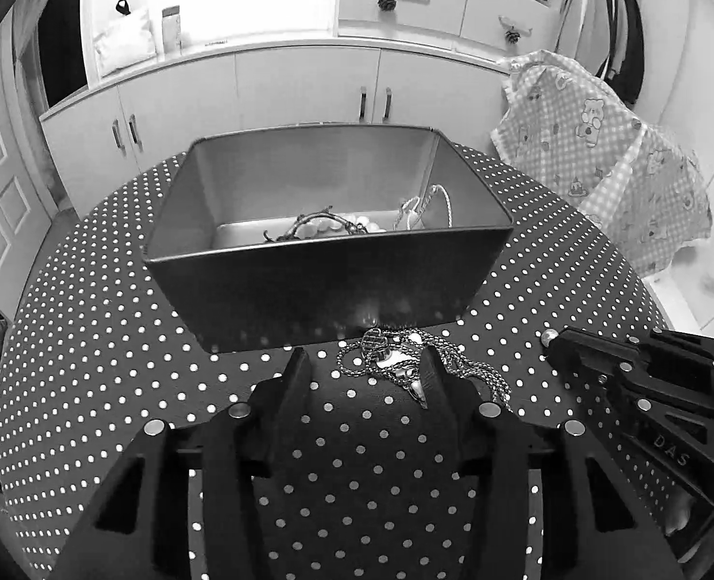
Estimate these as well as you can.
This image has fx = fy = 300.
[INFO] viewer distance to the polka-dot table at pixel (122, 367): 119 mm
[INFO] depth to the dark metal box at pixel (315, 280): 105 mm
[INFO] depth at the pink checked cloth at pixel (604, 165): 461 mm
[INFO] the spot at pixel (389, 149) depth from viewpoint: 163 mm
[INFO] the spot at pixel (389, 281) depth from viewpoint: 114 mm
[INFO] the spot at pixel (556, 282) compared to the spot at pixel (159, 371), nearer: the spot at pixel (159, 371)
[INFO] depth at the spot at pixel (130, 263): 162 mm
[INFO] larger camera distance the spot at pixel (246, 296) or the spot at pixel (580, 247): the spot at pixel (580, 247)
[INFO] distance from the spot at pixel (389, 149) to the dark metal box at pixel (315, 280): 104 mm
